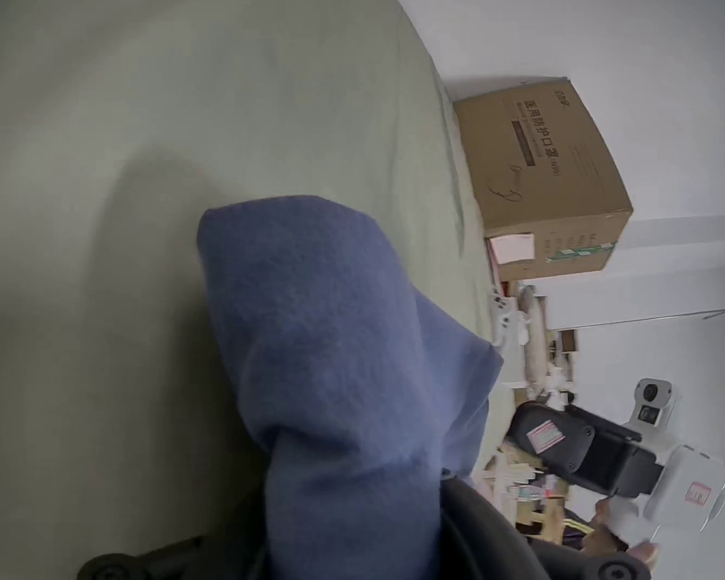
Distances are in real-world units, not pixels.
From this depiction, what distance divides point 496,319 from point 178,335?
0.74 metres

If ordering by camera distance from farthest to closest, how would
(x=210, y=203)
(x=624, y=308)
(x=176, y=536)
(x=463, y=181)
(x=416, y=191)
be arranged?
(x=624, y=308), (x=463, y=181), (x=416, y=191), (x=210, y=203), (x=176, y=536)

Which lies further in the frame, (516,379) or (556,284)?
(556,284)

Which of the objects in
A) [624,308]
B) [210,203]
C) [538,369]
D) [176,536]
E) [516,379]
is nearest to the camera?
[176,536]

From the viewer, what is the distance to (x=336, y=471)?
0.188 ft

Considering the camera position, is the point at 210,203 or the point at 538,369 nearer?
the point at 210,203

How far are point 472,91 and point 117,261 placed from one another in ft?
4.33

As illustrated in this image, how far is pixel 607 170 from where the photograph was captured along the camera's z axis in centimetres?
71.8

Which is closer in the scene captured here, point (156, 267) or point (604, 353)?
point (156, 267)

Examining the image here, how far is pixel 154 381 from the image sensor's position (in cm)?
6.1

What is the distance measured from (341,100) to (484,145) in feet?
3.17

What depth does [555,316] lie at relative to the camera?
254.0 centimetres

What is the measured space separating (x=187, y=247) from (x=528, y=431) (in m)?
0.21

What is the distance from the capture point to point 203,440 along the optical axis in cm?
6.9

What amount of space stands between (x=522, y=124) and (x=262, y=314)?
1177 mm

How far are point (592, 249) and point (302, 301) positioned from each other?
3.947 feet

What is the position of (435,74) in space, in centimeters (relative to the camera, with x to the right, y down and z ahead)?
(21.0, -65.0, 76.5)

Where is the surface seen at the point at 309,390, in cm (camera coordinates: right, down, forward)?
(-1.2, 2.2, 6.4)

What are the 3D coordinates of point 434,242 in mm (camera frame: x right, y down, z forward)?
(74, -50, 311)

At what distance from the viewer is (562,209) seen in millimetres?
773

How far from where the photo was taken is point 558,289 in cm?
250.0

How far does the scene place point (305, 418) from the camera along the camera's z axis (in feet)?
0.20

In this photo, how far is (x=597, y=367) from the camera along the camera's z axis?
239.7 cm
